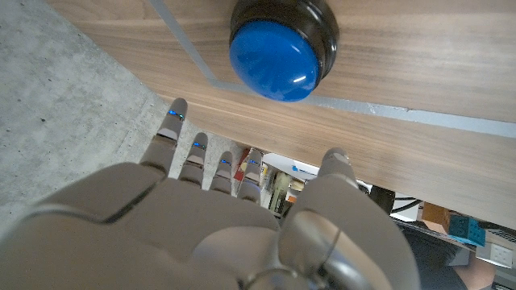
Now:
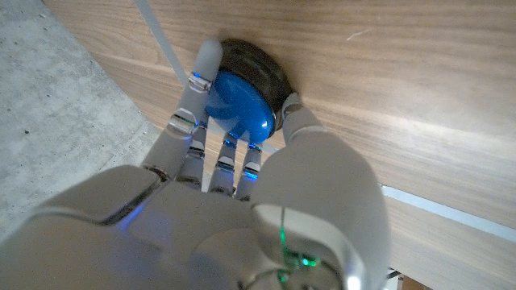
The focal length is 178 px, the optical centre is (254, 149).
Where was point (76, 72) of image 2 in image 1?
[67, 49]
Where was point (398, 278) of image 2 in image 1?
[418, 207]
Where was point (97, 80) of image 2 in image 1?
[91, 56]
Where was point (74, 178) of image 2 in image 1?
[99, 158]
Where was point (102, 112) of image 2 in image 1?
[106, 89]
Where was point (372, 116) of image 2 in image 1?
[400, 22]
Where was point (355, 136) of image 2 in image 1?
[379, 55]
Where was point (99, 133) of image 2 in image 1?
[109, 111]
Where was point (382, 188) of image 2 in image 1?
[408, 112]
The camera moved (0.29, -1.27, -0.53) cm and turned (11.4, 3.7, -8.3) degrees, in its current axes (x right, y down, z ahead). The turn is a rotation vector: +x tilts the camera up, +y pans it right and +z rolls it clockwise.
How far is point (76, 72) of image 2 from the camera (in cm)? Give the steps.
Same point in image 1: (67, 49)
Lens distortion: small, but non-square pixels can throw off triangulation
Depth: about 29.6 cm
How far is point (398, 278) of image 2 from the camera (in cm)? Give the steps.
Same point in image 1: (418, 207)
Lens distortion: small, but non-square pixels can throw off triangulation
Depth: about 44.0 cm
